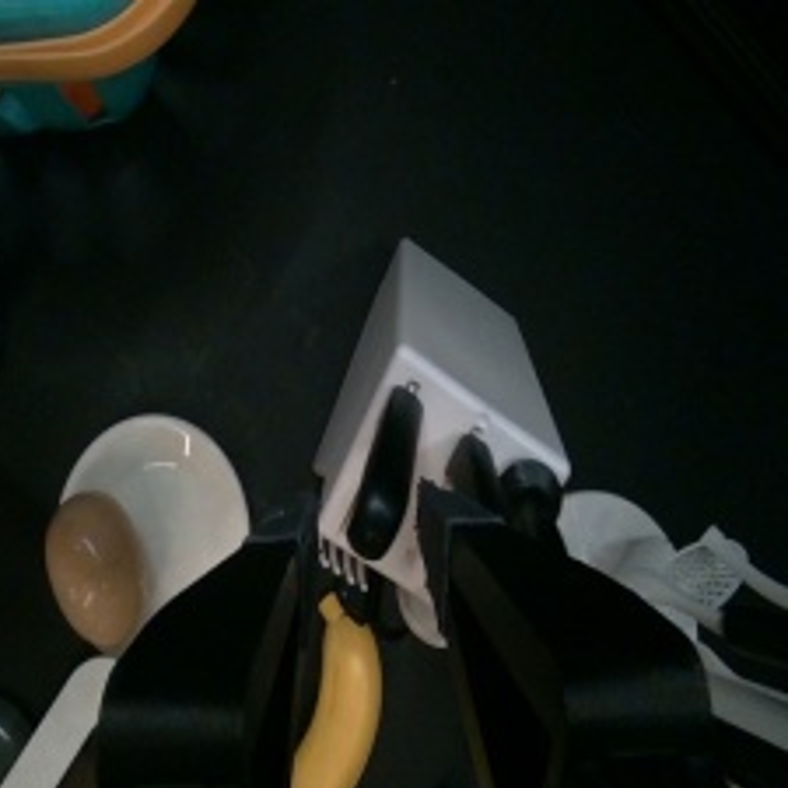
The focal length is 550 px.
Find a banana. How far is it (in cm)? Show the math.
Pixel: (330, 758)
Edges: (317, 709), (376, 719)
Apparent span = √((376 - 317)² + (719 - 709)²) = 60 px
Physical span ≈ 3.0 cm
Depth = focal length × physical span / apparent span = 550 × 3.0 / 60 = 27.5 cm
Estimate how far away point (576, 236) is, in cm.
34.1
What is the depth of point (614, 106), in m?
0.35
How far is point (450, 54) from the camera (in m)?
0.33
